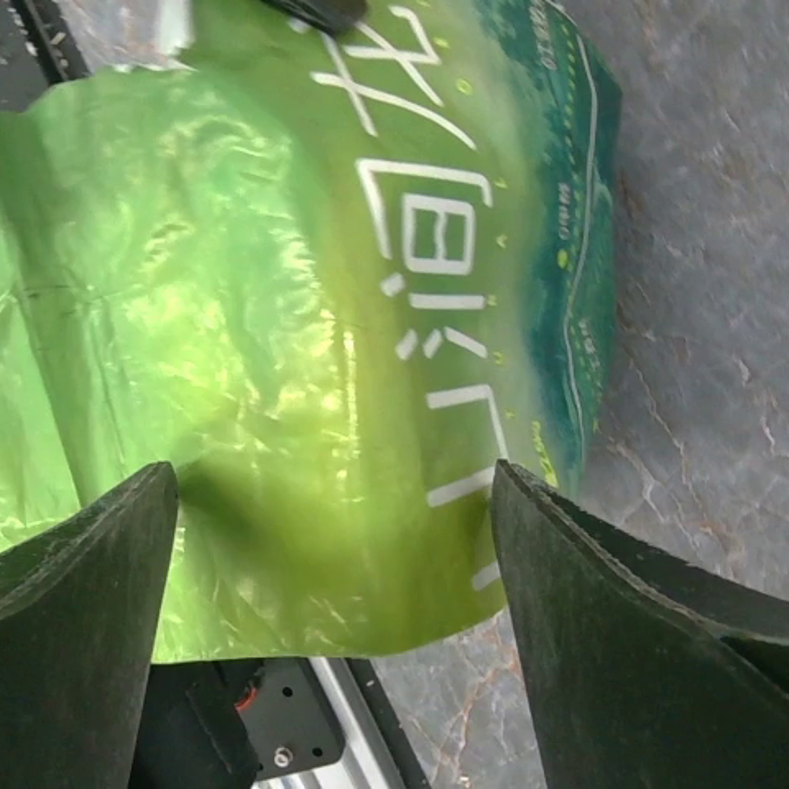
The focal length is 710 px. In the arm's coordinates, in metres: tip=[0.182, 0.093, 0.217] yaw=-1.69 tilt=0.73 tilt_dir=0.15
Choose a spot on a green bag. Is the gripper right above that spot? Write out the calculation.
Green bag: pixel (270, 245)
Where the gripper would land: (332, 479)
Gap right in the picture ~ -0.010 m
Gap up in the picture ~ 0.048 m
Picture right, in the arm's axes = (cos(yaw), sin(yaw)) = (cos(-1.69), sin(-1.69)) = (-0.119, -0.993)
Picture up, in the arm's axes = (-sin(yaw), cos(yaw)) = (0.993, -0.119)
Move = gap right * picture right + gap up * picture up = -0.010 * (-0.119, -0.993) + 0.048 * (0.993, -0.119) = (0.049, 0.004) m
New position = tip + move = (0.182, 0.093) + (0.049, 0.004) = (0.231, 0.097) m
Distance to move = sqrt(0.049**2 + 0.004**2) = 0.049 m
Lined up (within 0.02 m)? 0.049 >= 0.02, so no
